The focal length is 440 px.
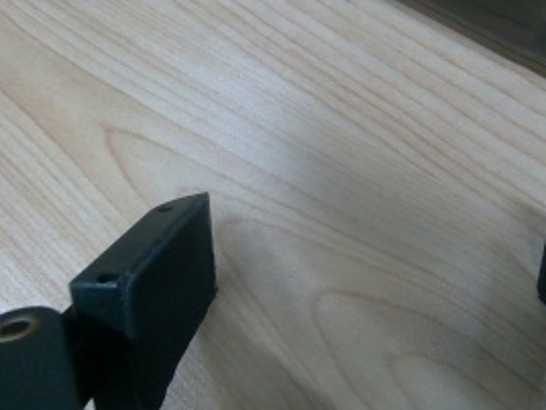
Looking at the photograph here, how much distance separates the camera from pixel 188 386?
0.095 m

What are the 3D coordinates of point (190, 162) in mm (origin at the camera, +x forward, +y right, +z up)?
(122, -22, 11)

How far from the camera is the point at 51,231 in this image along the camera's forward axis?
0.117 metres

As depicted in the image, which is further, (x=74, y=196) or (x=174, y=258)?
(x=74, y=196)

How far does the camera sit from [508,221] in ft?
0.338

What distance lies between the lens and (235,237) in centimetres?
11.0

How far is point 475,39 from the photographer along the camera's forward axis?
0.133 m

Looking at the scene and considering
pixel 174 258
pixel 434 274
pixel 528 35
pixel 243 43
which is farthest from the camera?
pixel 243 43

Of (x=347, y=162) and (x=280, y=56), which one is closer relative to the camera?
(x=347, y=162)

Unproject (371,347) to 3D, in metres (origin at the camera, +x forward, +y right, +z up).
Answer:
(0.094, 0.021, -0.031)

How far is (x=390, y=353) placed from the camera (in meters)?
0.092

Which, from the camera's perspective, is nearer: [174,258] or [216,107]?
[174,258]

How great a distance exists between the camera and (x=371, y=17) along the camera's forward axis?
0.465 ft

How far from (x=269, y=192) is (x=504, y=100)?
2.86 inches

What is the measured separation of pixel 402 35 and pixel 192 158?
7.6cm

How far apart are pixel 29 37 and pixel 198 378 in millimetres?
124

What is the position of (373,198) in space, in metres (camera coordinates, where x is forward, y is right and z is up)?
(0.110, 0.026, 0.002)

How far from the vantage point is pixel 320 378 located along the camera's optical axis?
92mm

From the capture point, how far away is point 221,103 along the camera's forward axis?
13.1cm

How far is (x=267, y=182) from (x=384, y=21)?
2.76 inches

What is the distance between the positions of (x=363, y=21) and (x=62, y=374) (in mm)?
130

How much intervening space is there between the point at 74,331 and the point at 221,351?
0.127 feet

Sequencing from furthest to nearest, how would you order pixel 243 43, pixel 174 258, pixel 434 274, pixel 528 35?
1. pixel 243 43
2. pixel 528 35
3. pixel 434 274
4. pixel 174 258
